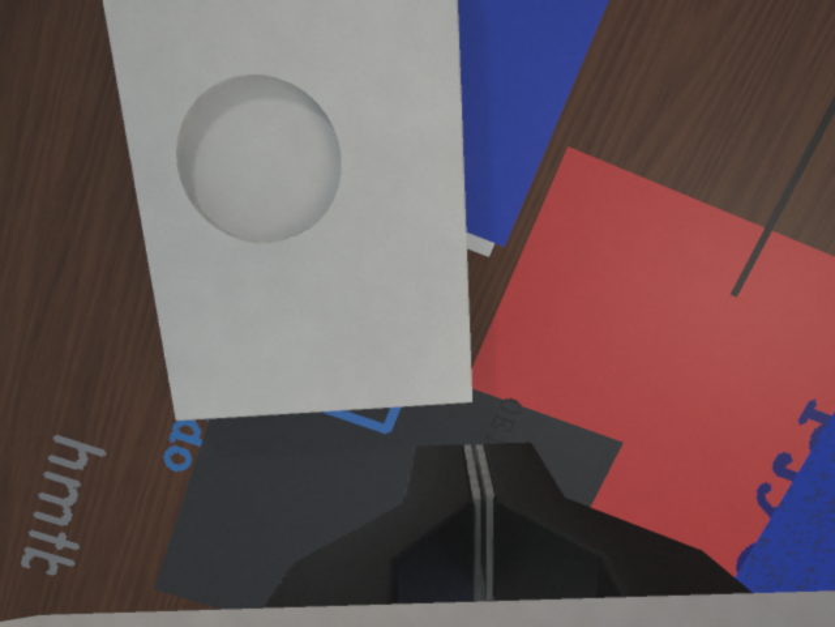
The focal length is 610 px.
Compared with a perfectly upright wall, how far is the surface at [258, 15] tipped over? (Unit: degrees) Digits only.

90

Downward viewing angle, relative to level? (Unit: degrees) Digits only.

75

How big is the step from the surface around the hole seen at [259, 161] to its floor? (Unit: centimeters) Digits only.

0.4

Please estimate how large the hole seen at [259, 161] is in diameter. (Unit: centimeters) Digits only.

4.7

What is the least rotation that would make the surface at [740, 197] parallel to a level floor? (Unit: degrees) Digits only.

0

